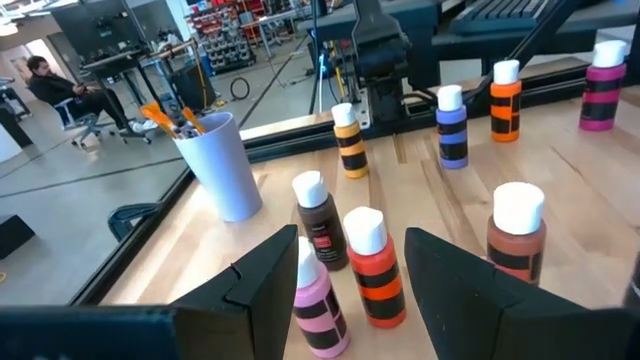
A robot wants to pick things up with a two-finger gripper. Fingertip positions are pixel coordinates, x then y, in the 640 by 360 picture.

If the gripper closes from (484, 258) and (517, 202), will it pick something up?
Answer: Yes

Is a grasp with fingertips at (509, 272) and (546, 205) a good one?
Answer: Yes

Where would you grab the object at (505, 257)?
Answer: [[477, 216], [554, 256]]

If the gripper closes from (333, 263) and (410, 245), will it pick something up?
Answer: Yes

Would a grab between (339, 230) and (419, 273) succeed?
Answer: Yes

